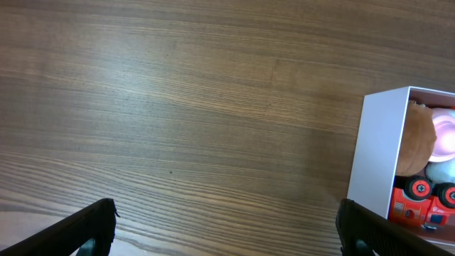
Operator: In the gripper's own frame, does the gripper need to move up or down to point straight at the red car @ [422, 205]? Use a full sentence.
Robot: In the tool frame, the vertical direction toward the red car @ [422, 205] is down.
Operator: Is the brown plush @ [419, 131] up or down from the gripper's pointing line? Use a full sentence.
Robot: In the end effector's frame, pointing straight at the brown plush @ [419, 131] requires the gripper to move down.
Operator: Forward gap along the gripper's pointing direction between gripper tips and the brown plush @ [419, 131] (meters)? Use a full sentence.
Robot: The fingertips would draw even with the brown plush @ [419, 131] after a forward move of 0.191 meters.
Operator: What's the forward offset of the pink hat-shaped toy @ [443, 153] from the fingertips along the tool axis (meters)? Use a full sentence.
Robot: The forward offset of the pink hat-shaped toy @ [443, 153] from the gripper's fingertips along the tool axis is 0.203 meters.
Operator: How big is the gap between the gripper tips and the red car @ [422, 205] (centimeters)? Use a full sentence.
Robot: The red car @ [422, 205] sits 36.1 centimeters from the gripper's fingertips.
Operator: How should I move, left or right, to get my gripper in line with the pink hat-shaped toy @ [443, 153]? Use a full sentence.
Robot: The lateral correction needed for the pink hat-shaped toy @ [443, 153] is to the right.
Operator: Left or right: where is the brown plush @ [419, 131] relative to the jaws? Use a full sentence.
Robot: Relative to the gripper, the brown plush @ [419, 131] is on the right.
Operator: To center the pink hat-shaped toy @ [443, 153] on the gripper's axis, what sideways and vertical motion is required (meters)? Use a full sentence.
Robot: The sideways and vertical offset from the gripper's axis to the pink hat-shaped toy @ [443, 153] is 0.304 meters to the right and 0.102 meters down.
